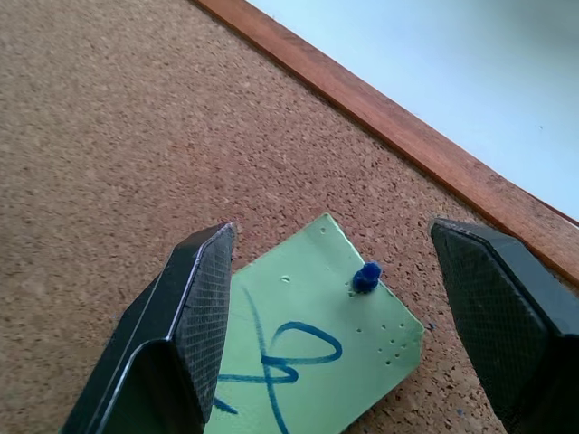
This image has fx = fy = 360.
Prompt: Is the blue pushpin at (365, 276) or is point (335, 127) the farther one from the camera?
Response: point (335, 127)

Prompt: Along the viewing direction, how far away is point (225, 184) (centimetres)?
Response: 13.0 centimetres

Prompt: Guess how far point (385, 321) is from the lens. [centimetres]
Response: 10.5 centimetres

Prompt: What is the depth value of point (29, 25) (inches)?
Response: 6.8 inches

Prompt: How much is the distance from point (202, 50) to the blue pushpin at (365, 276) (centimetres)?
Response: 12.8 centimetres

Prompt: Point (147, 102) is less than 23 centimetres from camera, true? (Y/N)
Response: Y

